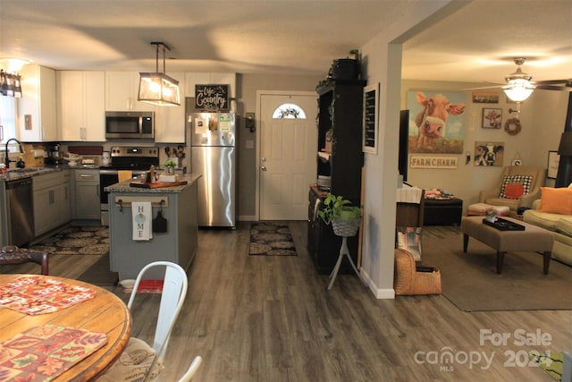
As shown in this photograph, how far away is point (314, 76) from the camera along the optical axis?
23.2 feet

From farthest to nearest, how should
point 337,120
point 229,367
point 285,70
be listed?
point 285,70 → point 337,120 → point 229,367

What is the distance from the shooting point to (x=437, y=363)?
2.89 m

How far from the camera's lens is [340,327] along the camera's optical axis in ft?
11.1

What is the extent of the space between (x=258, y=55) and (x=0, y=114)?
3.78 metres

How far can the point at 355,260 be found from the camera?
15.5 ft

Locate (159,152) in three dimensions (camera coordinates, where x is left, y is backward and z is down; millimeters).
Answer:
(1967, -6977, -598)

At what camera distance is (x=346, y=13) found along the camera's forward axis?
11.4 feet

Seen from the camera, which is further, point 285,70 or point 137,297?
point 285,70

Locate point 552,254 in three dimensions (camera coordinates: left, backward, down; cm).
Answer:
(-320, -538, 76)

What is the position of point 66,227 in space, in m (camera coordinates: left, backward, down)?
(3.20, -6.55, 0.54)

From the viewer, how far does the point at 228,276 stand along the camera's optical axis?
4.53 meters

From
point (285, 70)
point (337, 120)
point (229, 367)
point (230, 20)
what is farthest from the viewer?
point (285, 70)

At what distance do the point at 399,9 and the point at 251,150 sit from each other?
4162mm

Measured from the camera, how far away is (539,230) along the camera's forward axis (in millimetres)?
4805

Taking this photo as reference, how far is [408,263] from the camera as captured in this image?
405cm

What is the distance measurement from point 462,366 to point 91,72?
628 cm

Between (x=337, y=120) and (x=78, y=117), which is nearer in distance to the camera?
(x=337, y=120)

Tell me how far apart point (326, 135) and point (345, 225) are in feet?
4.78

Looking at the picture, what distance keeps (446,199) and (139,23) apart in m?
5.32

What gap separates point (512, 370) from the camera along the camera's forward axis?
2830 mm

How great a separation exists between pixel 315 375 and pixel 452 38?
10.8 feet

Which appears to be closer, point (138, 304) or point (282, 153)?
point (138, 304)
